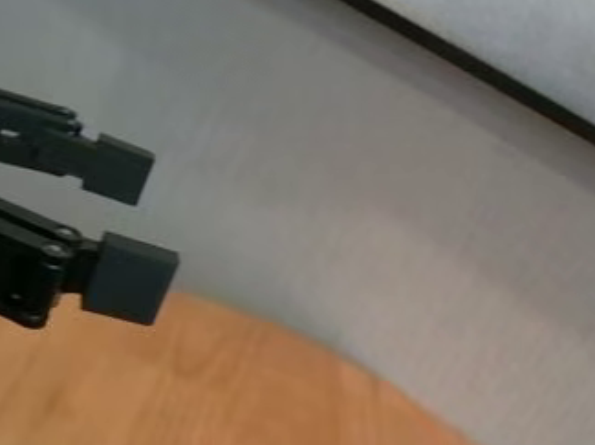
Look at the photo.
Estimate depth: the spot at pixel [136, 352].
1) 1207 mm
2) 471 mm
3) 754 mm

2

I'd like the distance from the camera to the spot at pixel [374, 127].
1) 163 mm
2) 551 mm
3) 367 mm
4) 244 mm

2

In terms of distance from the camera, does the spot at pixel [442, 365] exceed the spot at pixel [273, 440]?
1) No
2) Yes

2

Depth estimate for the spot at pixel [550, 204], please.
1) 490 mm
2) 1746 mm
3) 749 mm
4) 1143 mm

1

